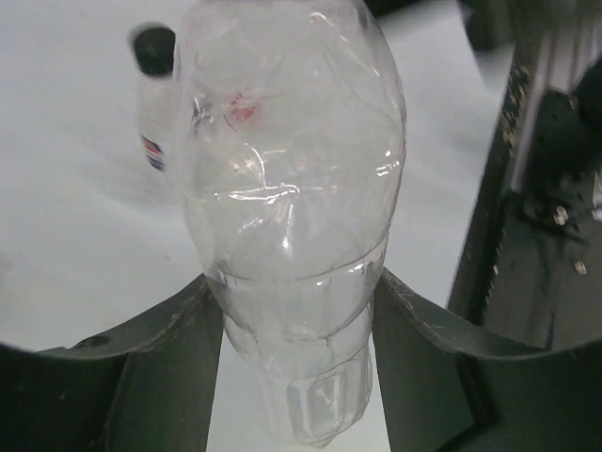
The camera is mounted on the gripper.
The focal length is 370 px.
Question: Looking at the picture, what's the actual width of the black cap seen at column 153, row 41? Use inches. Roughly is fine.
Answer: 1 inch

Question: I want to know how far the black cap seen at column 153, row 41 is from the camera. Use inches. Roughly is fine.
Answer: 9 inches

